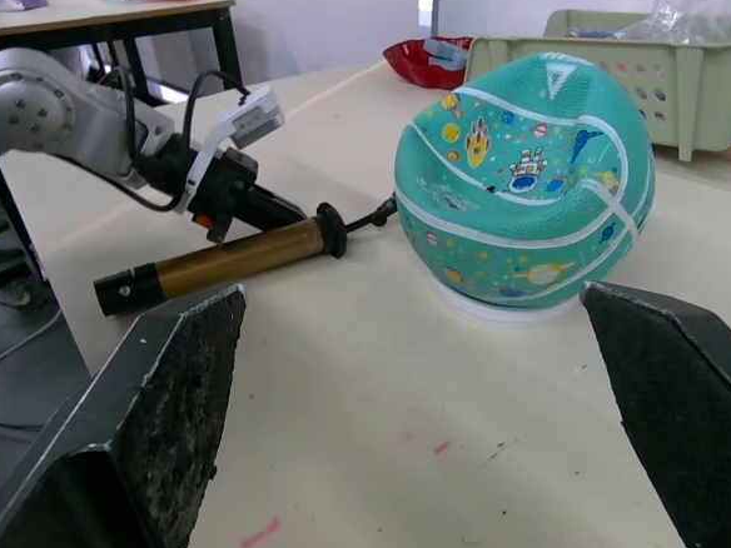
Which object, point 720,190 or point 168,285, has more distance to the camera?
Looks like point 720,190.

Which sits in front relative to the camera, point 377,214 or point 536,472?
Closer: point 536,472

Estimate the camera's range to point 600,229. Measure in mm.
It's roughly 265 millimeters from the lens.

